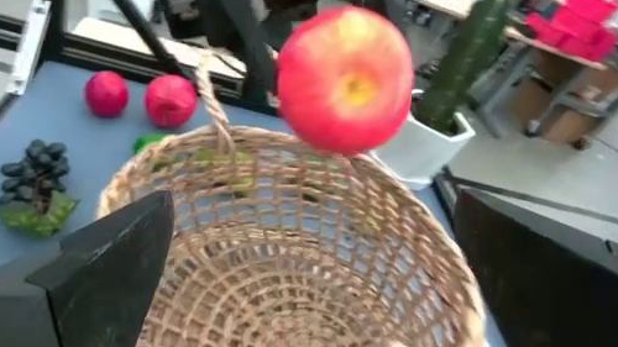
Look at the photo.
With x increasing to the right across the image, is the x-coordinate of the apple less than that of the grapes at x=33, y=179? no
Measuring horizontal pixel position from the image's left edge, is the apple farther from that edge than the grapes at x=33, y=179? yes
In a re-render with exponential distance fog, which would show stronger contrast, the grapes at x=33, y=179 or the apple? the apple
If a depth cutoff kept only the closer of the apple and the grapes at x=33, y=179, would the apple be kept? yes
